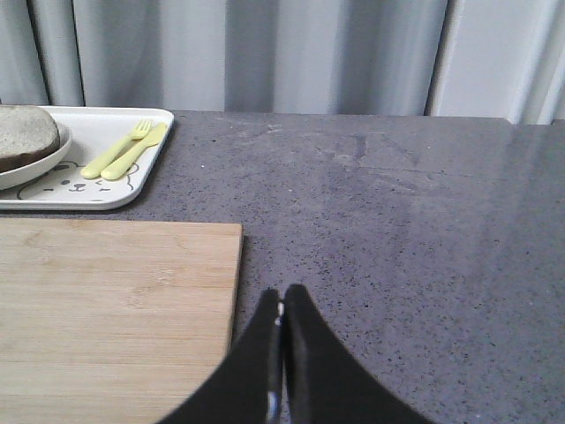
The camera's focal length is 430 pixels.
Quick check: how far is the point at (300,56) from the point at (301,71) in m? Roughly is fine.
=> 0.02 metres
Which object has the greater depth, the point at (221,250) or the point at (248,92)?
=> The point at (248,92)
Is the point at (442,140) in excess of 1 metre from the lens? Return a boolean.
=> False
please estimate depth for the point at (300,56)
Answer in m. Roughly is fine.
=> 0.68 metres
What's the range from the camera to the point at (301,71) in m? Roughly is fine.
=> 0.69 metres
